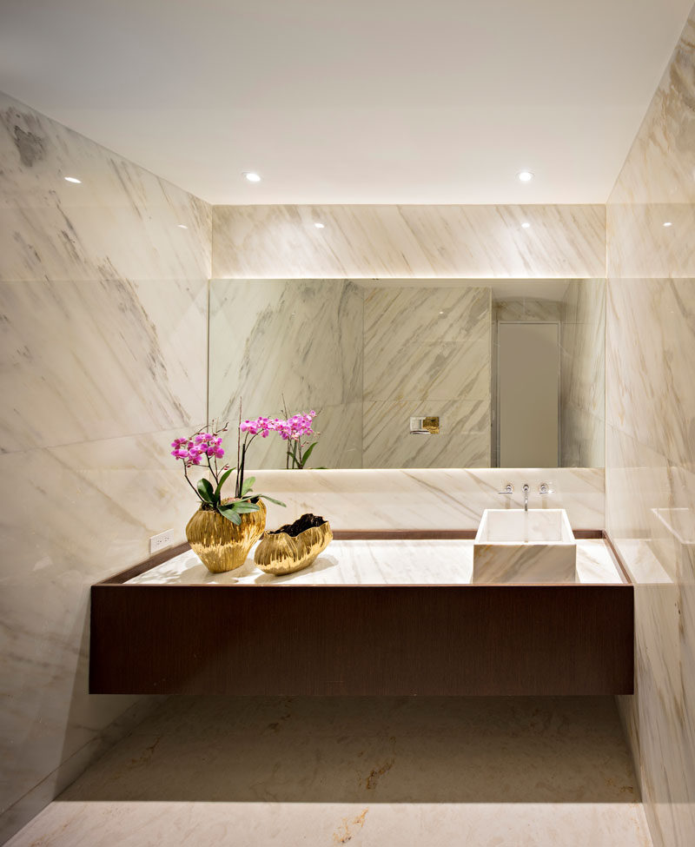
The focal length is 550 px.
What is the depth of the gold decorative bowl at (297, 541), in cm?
219.5
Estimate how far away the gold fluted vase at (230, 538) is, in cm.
219.5
